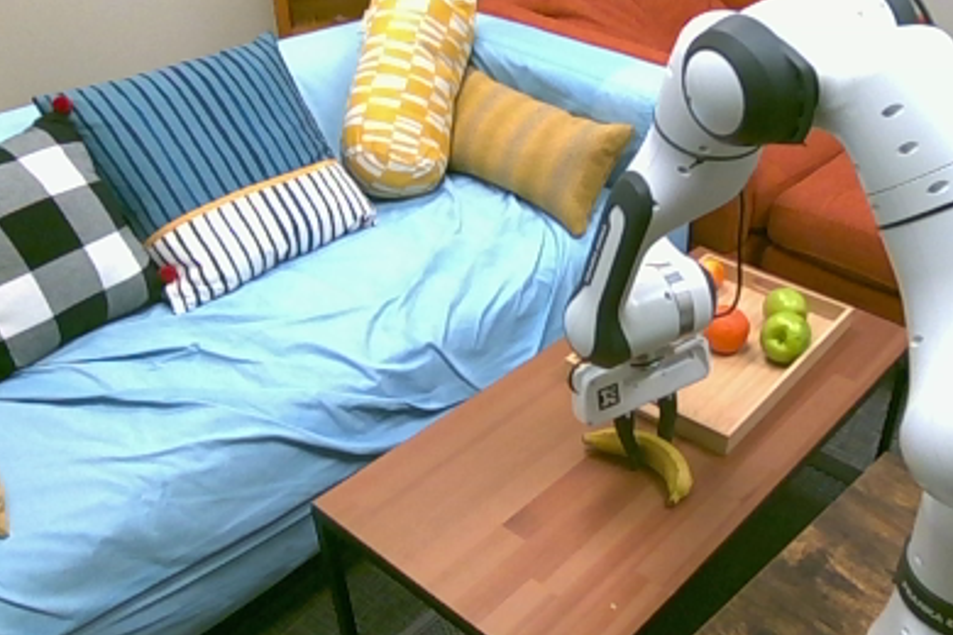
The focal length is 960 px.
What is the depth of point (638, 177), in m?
0.95
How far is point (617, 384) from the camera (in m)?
1.23
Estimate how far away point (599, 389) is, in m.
1.21
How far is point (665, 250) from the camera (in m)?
1.12
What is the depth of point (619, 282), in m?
1.00
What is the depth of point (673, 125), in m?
0.91
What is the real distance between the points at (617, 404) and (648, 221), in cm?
35.3
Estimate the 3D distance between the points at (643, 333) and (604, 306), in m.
0.06
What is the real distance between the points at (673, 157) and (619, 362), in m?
0.25
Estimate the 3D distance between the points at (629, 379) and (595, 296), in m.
0.22
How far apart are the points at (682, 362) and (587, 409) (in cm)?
14.9
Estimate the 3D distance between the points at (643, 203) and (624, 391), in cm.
35.6
